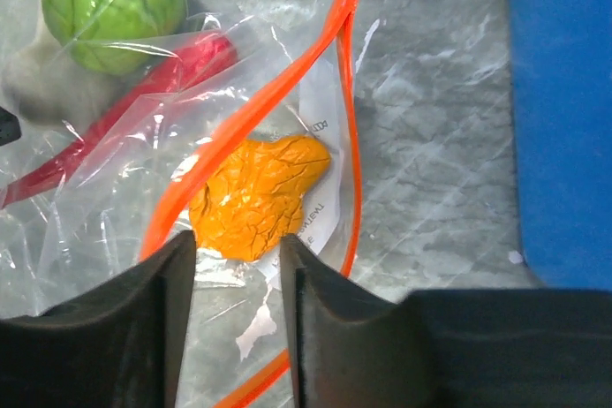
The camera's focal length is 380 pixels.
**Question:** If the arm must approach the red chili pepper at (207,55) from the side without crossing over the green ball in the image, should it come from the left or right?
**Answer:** right

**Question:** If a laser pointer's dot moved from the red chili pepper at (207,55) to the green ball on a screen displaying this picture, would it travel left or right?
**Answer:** left

